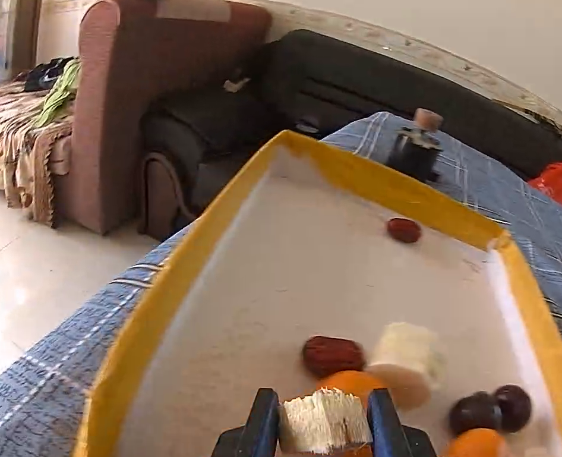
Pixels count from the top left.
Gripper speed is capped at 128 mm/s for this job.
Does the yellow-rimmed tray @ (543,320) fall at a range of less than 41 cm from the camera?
yep
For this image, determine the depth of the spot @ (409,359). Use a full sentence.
Seen from the camera, the spot @ (409,359) lies at a depth of 14.7 cm.
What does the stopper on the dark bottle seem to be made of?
It seems to be made of cork or wood.
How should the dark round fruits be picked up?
Grip them gently around the sides so they don't get squashed or roll away.
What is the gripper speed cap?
The gripper speed is capped at 128 mm/s.
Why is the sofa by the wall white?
It isn't white; the sofa along the wall is black.
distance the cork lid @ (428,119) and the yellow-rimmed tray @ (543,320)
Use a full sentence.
A string stretched from the cork lid @ (428,119) to the yellow-rimmed tray @ (543,320) would measure 29.3 cm.
